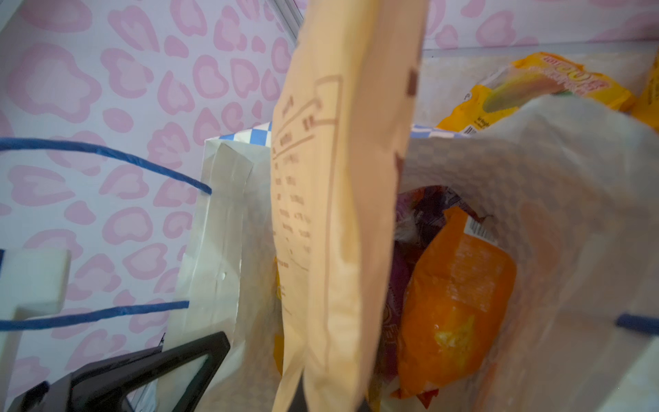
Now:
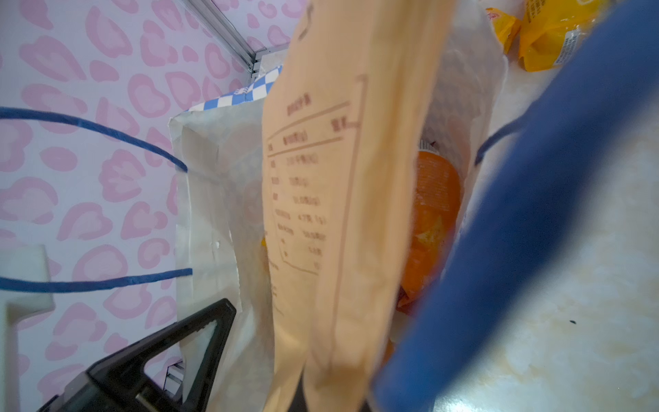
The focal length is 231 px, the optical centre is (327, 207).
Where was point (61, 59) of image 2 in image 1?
[142, 29]
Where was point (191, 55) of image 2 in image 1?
[259, 46]
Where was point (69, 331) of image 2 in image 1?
[88, 277]
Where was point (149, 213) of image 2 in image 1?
[183, 187]
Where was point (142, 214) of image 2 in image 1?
[177, 186]
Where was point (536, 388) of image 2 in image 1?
out of view
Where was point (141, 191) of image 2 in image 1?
[182, 165]
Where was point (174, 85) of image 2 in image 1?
[237, 71]
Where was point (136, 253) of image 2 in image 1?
[162, 221]
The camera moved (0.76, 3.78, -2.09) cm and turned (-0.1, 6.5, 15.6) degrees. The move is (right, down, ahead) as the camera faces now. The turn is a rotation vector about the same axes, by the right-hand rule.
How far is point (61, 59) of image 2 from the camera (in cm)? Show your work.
In image 1: (142, 29)
Lens distortion: small, but non-square pixels can throw off triangulation
Depth by eye: about 34.1 cm
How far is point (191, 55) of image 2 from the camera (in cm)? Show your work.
In image 1: (259, 46)
Lens distortion: small, but non-square pixels can throw off triangulation
Depth by eye: about 50.7 cm
